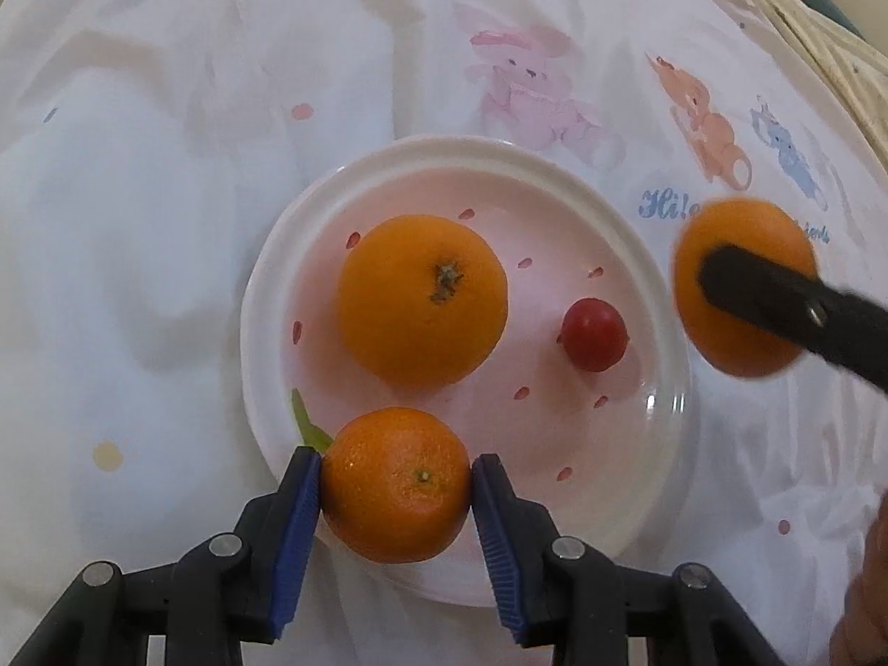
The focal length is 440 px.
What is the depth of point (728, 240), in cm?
9.9
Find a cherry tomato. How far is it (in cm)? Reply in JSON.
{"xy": [594, 334], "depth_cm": 17.8}
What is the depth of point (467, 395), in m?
0.18
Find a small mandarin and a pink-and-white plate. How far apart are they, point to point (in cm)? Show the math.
Small mandarin: pixel (397, 484), depth ~ 10.4 cm
Pink-and-white plate: pixel (665, 436), depth ~ 17.3 cm
Offset in the image plane ~ 12.4 cm
Depth offset = 17.3 - 10.4 = 6.9 cm
Straight-line distance = sqrt(offset in the image plane**2 + depth offset**2) = sqrt(12.4**2 + 6.9**2) = 14.2 cm
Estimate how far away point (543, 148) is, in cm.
22.2
